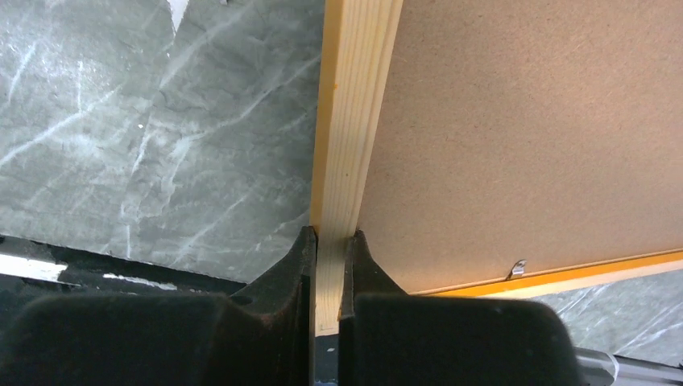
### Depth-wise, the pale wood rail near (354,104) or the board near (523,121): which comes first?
the pale wood rail

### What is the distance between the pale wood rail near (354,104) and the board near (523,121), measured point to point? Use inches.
~3.6 in

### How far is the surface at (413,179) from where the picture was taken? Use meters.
~0.160 m

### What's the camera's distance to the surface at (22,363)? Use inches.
~1.2 in

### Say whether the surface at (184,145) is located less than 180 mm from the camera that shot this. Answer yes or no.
yes

